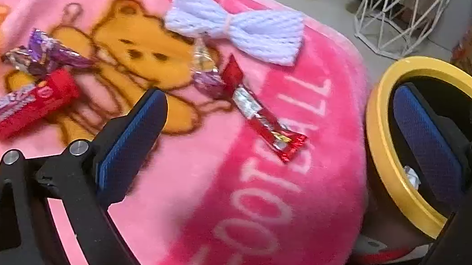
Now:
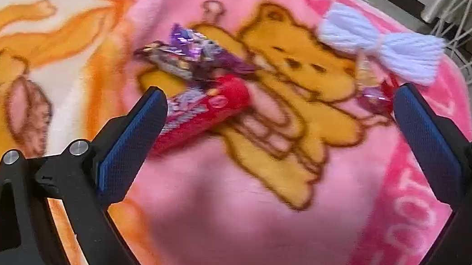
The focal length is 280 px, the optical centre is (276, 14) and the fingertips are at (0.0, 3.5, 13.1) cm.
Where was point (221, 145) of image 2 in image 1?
[56, 132]
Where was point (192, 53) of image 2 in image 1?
[39, 53]
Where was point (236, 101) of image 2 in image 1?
[61, 91]
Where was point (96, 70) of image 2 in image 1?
out of view
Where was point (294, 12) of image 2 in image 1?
[146, 4]
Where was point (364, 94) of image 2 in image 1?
[195, 79]
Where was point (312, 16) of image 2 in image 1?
[163, 6]
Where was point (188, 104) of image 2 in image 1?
[22, 95]
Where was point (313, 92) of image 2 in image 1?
[150, 81]
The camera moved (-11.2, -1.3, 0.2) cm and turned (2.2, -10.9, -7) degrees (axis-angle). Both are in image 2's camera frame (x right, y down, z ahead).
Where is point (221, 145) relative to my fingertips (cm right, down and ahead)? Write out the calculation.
Match in image 1: (56, 132)
Lens distortion: too large to triangulate
Depth by eye ~ 17.8 cm
Right of the camera ~ -3.9 cm
Down from the camera ~ 9.2 cm
Offset = (right, down, depth) - fingertips = (-3.9, 9.2, 17.8) - (0.0, 3.5, 13.1) = (-3.9, 5.7, 4.7) cm
Between the fingers? no
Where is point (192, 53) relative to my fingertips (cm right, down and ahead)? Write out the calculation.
Match in image 1: (39, 53)
Lens distortion: too large to triangulate
Depth by eye ~ 21.8 cm
Right of the camera ~ -6.8 cm
Down from the camera ~ 3.2 cm
Offset = (right, down, depth) - fingertips = (-6.8, 3.2, 21.8) - (0.0, 3.5, 13.1) = (-6.8, -0.3, 8.7) cm
Between the fingers? no
